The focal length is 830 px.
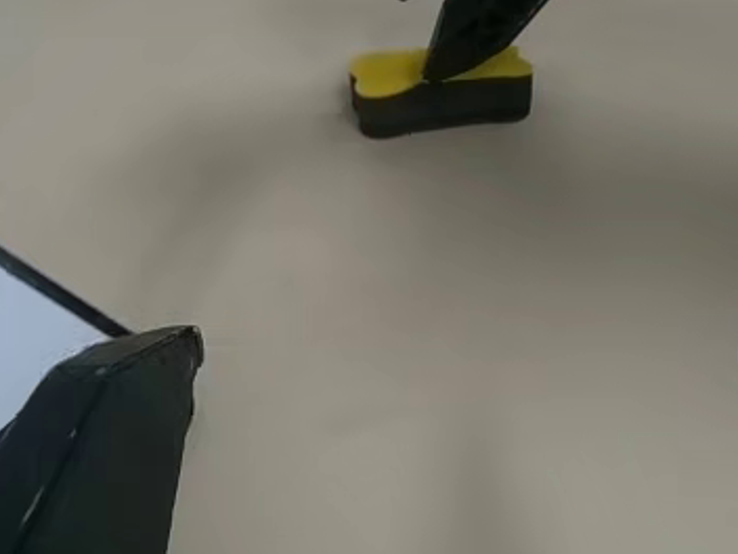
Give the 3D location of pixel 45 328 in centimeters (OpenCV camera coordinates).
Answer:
(-7.5, 1.2, 19.4)

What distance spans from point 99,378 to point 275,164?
0.798 feet

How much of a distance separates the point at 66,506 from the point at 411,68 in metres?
0.283

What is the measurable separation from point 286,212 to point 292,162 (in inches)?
1.32

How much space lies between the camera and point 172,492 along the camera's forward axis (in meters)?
0.097

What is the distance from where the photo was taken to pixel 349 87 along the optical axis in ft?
1.177

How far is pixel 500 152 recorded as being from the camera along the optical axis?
0.307 m

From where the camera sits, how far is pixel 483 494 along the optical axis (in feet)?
0.623

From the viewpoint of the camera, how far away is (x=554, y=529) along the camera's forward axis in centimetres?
18.1

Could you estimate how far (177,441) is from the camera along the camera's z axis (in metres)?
0.099

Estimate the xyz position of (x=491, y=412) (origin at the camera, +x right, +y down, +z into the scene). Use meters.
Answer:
(0.031, 0.034, 0.209)

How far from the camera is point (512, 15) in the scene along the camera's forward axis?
29.3 cm

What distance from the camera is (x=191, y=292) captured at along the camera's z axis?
0.845ft

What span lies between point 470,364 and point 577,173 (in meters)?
0.102

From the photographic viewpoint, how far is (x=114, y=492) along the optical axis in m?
0.075

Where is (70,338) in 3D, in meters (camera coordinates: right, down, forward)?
(-0.069, 0.015, 0.196)

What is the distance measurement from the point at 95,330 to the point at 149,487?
0.124 metres
